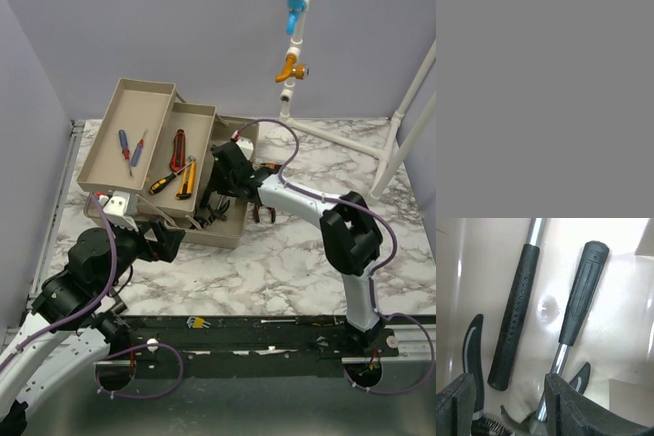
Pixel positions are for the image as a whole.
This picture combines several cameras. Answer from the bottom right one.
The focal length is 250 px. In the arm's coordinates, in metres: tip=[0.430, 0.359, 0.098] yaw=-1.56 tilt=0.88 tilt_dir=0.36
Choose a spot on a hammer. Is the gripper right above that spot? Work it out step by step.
Hammer: pixel (581, 288)
Spot straight below the gripper: (545, 364)
Offset right in the picture ~ 0.034 m
Offset up in the picture ~ 0.061 m
Picture right, in the arm's axes = (cos(yaw), sin(yaw)) = (cos(-1.56), sin(-1.56)) = (0.011, -1.000)
Picture up, in the arm's axes = (-sin(yaw), cos(yaw)) = (1.000, 0.011)
Move = offset right * picture right + offset up * picture up = 0.034 * (0.011, -1.000) + 0.061 * (1.000, 0.011) = (0.061, -0.033) m
Goal = tip + move = (0.430, 0.359) + (0.061, -0.033) = (0.491, 0.326) m
Distance to move = sqrt(0.061**2 + (-0.033)**2) = 0.069 m
Lined up (within 0.02 m)? 0.069 >= 0.02, so no
